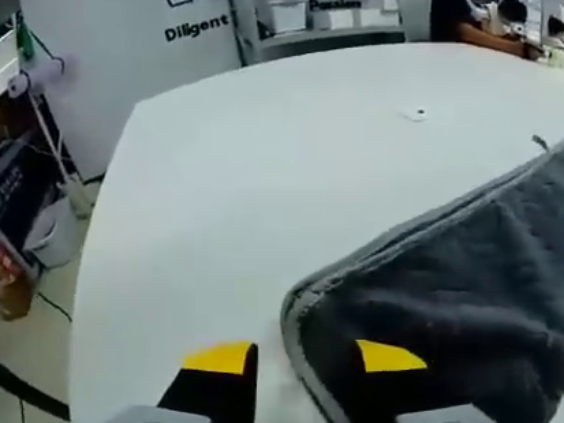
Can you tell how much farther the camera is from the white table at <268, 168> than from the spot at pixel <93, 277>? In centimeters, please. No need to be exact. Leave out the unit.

8

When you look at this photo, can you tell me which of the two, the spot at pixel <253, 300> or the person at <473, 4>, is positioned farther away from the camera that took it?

person at <473, 4>

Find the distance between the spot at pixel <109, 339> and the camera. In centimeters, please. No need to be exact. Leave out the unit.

18

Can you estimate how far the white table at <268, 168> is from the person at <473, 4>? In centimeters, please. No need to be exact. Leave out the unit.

155

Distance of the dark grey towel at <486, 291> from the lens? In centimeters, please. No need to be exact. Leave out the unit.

14

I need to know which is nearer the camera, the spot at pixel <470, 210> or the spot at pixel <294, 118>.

spot at pixel <470, 210>

